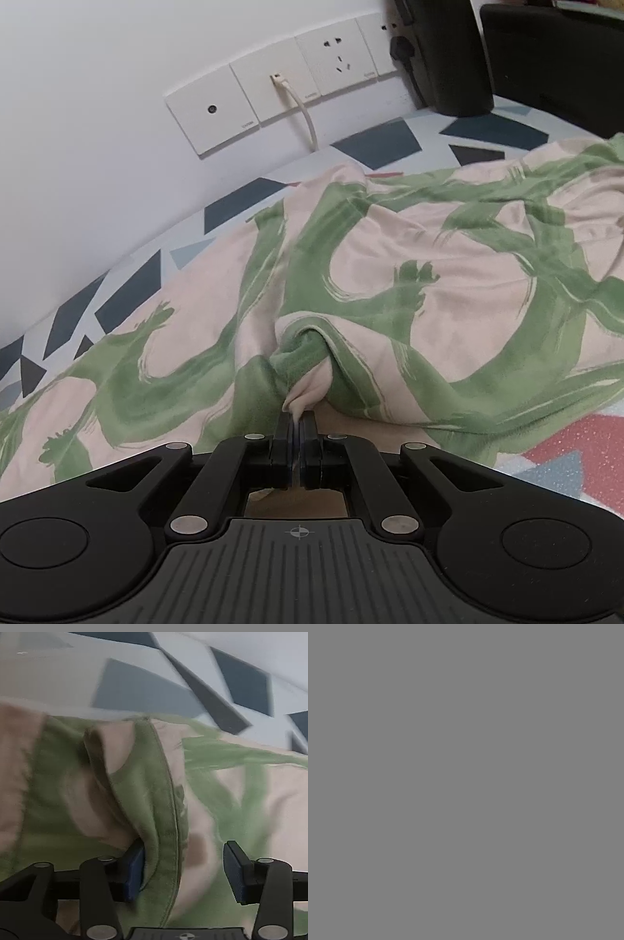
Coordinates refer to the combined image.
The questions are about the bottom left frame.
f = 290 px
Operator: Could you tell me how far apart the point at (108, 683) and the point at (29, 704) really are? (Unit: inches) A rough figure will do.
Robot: About 3 in.
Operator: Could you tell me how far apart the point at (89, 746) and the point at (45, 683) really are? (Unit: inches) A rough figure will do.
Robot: About 3 in.
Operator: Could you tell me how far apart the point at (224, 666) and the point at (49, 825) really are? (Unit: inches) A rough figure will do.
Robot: About 12 in.
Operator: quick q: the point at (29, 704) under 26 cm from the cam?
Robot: Yes.
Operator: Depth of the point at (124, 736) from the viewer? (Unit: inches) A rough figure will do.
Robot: About 7 in.
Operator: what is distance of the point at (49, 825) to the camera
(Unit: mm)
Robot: About 144 mm.
